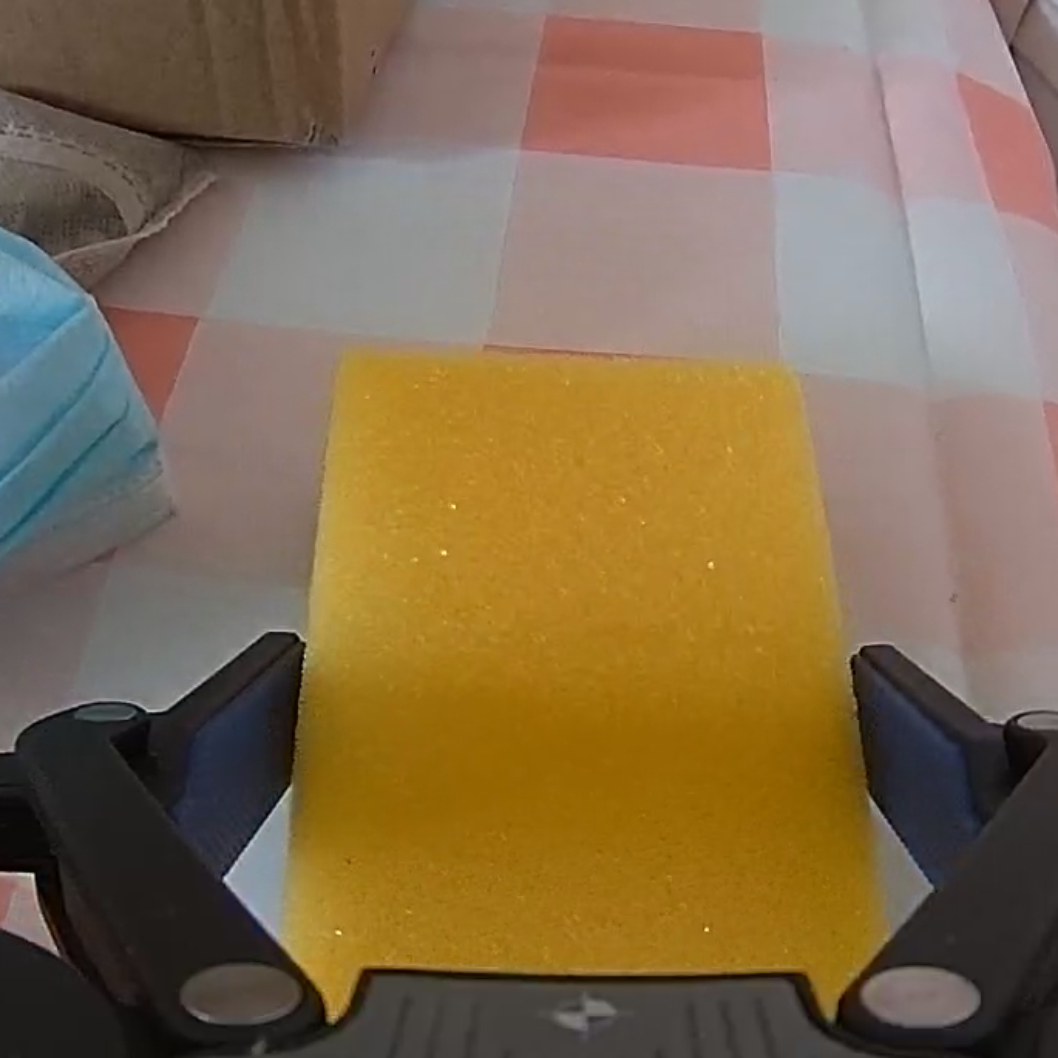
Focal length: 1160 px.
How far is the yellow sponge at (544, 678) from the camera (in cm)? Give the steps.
Physical size ≈ 6.1 cm
Edges: (304, 682), (844, 674)
Size in pixels = √((844 - 304)² + (682 - 674)²) = 540 px
Depth = focal length × physical size / size in pixels = 1160 × 6.1 / 540 = 13.1 cm
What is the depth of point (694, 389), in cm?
15.0
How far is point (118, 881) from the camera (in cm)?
7.0
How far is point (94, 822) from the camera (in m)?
0.077
